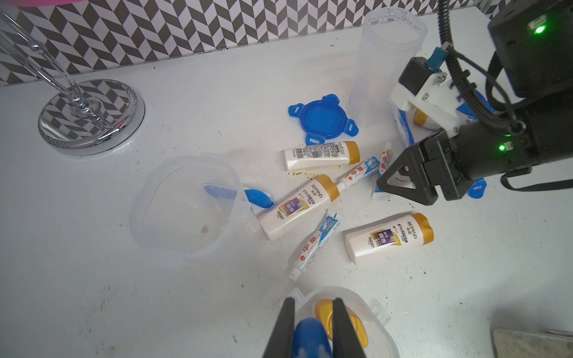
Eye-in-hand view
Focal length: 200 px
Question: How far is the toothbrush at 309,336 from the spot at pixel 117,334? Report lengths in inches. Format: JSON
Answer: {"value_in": 12}

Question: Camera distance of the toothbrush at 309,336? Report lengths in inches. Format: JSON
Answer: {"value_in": 3}

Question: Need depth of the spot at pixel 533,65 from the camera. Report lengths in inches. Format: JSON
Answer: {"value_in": 5}

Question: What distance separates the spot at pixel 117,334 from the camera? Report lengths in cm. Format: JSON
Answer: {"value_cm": 23}

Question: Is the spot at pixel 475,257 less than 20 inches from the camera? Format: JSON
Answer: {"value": true}

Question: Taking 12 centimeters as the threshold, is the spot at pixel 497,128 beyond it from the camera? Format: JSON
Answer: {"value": true}

